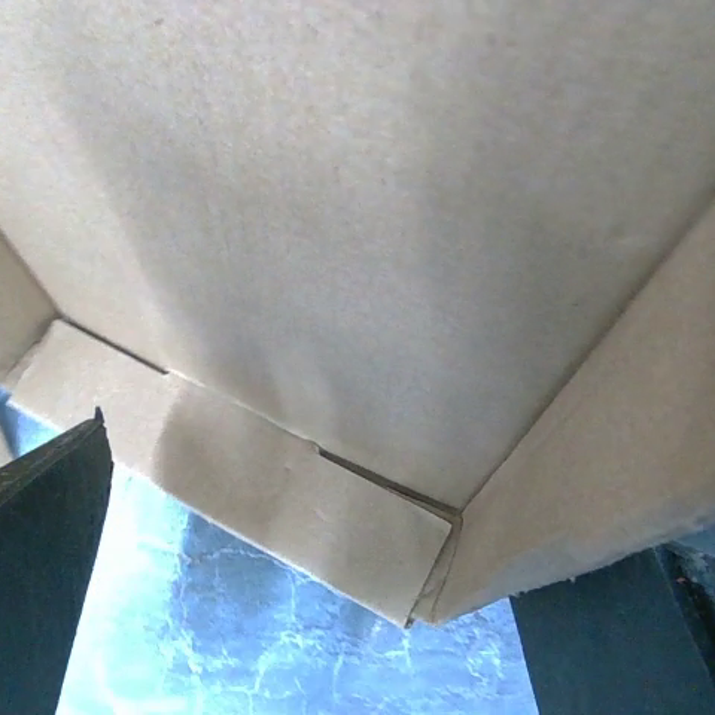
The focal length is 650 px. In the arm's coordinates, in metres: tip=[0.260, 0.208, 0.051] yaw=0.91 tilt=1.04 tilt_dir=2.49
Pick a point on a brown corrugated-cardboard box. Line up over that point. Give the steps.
Brown corrugated-cardboard box: at (481, 264)
Spot straight below the gripper: (295, 433)
Gap right in the image ≈ 0.026 m
Gap up in the image ≈ 0.018 m
Image right, in the arm's axes = (cos(yaw), sin(yaw)) = (cos(0.91), sin(0.91)) = (0.614, 0.790)
Image up, in the arm's axes = (-sin(yaw), cos(yaw)) = (-0.790, 0.614)
Move = gap right · image right + gap up · image up = 0.026 · (0.614, 0.790) + 0.018 · (-0.790, 0.614) = (0.002, 0.032) m
Goal = tip + move = (0.260, 0.208) + (0.002, 0.032) = (0.262, 0.240) m
Length of the move = √(0.002² + 0.032²) = 0.032 m
Lined up before the move (within 0.02 m)? 0.032 ≥ 0.02, so no
